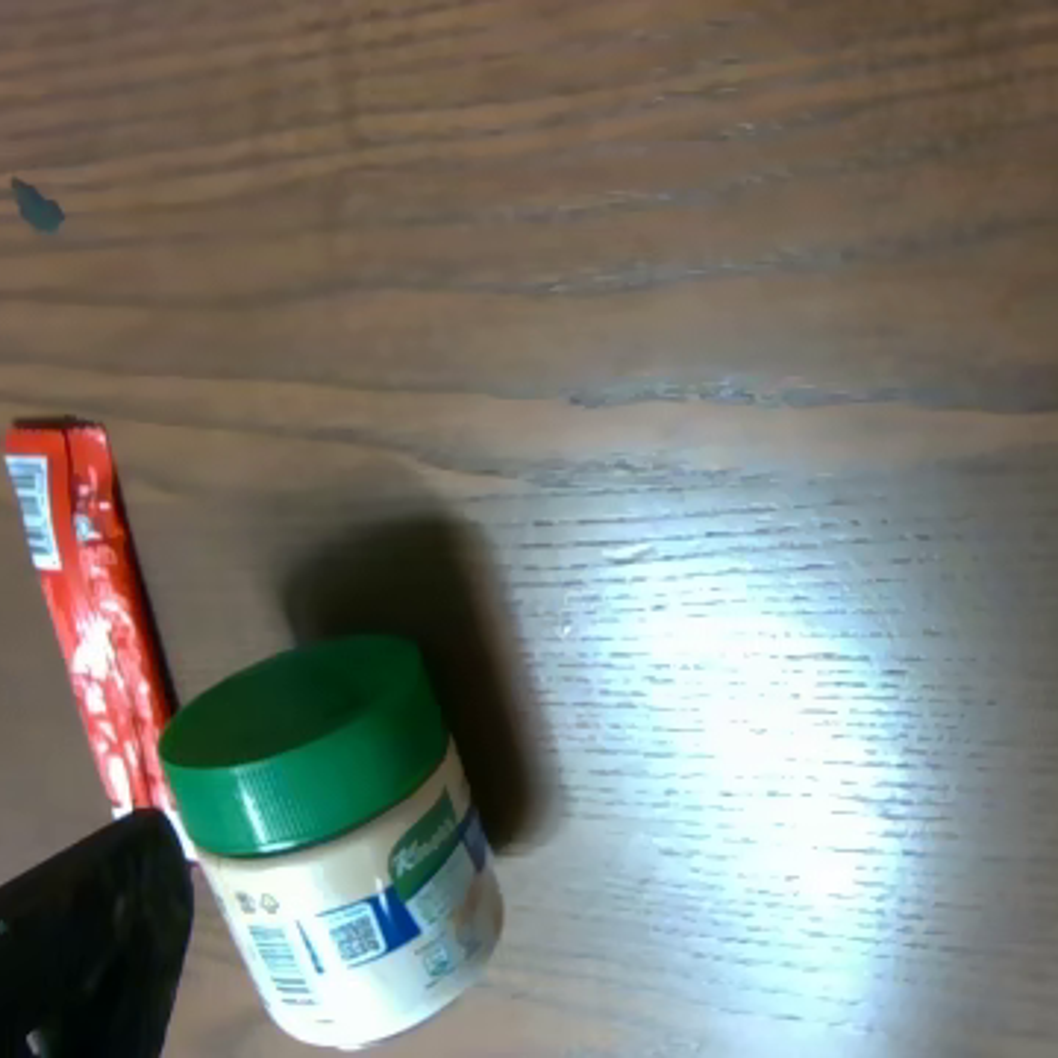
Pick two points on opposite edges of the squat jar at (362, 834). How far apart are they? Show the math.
Real size ≈ 6.1 cm
Edges: (215, 894), (468, 791)
Size in pixels = √((468 - 215)² + (894 - 791)²) = 273 px
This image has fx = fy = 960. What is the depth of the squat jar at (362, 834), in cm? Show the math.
Distance from the camera = focal length × real size / size in pixels = 960 × 6.1 / 273 = 21.5 cm
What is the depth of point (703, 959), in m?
0.28
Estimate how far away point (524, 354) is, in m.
0.22
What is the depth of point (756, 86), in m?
0.19
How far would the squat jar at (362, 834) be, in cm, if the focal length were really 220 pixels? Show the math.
Distance from the camera = focal length × real size / size in pixels = 220 × 6.1 / 273 = 4.9 cm
